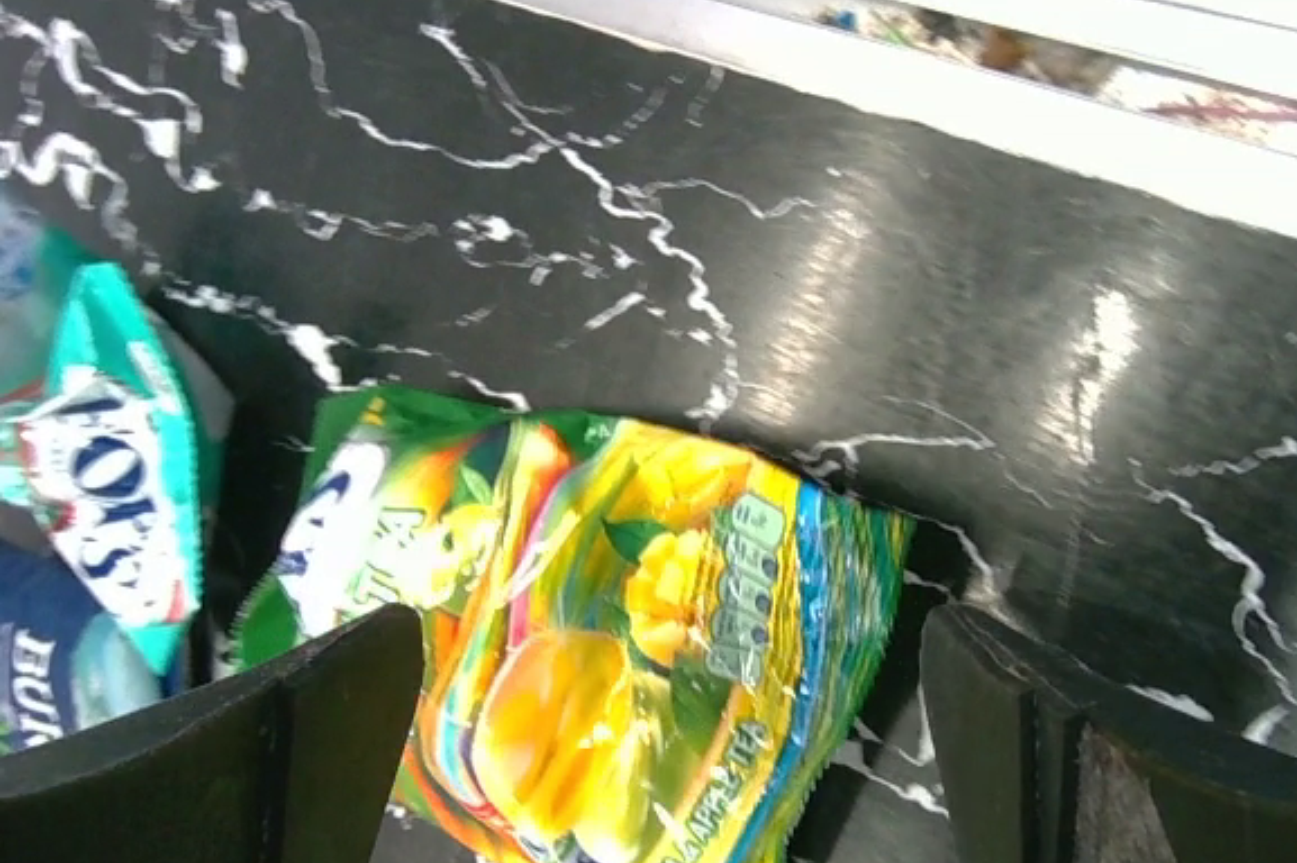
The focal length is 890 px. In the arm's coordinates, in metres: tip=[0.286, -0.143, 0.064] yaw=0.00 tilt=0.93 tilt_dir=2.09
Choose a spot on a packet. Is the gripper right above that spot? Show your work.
Packet: at (657, 610)
Spot straight below the gripper: (745, 599)
Offset right in the image ≈ -0.018 m
Offset up in the image ≈ -0.004 m
Image right, in the arm's axes = (cos(yaw), sin(yaw)) = (cos(0.00), sin(0.00)) = (1.000, 0.000)
Image up, in the arm's axes = (-sin(yaw), cos(yaw)) = (0.000, 1.000)
Move = offset right · image right + offset up · image up = -0.018 · (1.000, 0.000) + (-0.004) · (0.000, 1.000) = (-0.018, -0.004) m
Goal = tip + move = (0.286, -0.143) + (-0.018, -0.004) = (0.268, -0.147) m
Length of the move = √((-0.018)² + (-0.004)²) = 0.018 m
Lined up (within 0.02 m)? 0.018 < 0.02, so yes
